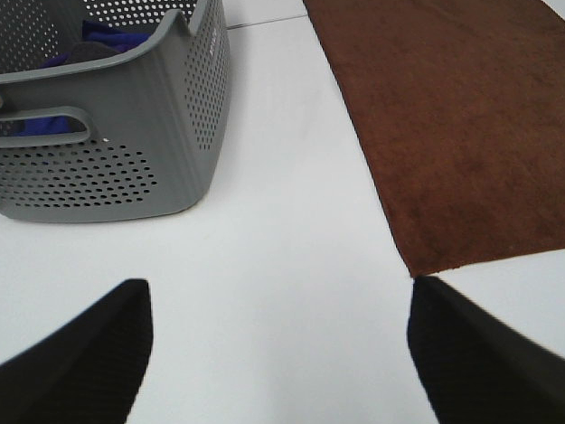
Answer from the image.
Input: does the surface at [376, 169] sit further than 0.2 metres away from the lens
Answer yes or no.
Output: yes
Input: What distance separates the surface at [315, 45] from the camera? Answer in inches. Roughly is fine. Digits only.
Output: 25
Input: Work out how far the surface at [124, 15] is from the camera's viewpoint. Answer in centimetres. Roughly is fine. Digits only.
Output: 65
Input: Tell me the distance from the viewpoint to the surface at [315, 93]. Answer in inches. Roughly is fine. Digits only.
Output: 22
